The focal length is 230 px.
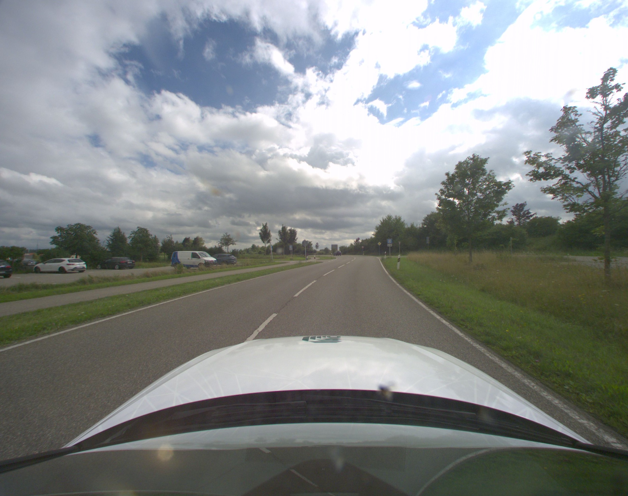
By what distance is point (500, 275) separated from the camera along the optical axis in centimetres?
1039

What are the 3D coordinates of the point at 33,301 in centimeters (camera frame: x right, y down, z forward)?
(-1005, 190, 828)

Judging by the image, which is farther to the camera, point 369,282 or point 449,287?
point 369,282

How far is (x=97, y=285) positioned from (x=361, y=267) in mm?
16233

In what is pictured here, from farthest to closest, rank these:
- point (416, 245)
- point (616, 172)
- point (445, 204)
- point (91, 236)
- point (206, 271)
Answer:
point (416, 245) → point (91, 236) → point (206, 271) → point (445, 204) → point (616, 172)

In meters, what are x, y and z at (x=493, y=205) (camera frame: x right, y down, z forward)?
(10.46, -2.39, 14.05)

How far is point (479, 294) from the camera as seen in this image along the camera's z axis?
8.17 meters

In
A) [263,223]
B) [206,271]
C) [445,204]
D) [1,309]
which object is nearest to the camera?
[1,309]

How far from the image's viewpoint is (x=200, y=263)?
22914 millimetres

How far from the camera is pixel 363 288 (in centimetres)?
892

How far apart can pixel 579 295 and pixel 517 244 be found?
37.4 metres

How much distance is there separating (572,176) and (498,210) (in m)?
7.99

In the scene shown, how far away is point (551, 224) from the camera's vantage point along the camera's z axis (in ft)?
116

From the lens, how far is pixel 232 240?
48706 mm

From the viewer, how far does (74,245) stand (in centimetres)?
2849

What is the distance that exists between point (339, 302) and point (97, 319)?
561 cm

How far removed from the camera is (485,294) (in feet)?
26.8

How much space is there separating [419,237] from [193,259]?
139ft

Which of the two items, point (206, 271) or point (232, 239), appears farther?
point (232, 239)

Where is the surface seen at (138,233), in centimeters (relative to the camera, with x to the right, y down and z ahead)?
(-2404, -179, 3143)

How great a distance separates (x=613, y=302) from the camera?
536 centimetres

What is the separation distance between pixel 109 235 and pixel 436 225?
48.0m

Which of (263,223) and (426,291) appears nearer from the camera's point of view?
(426,291)
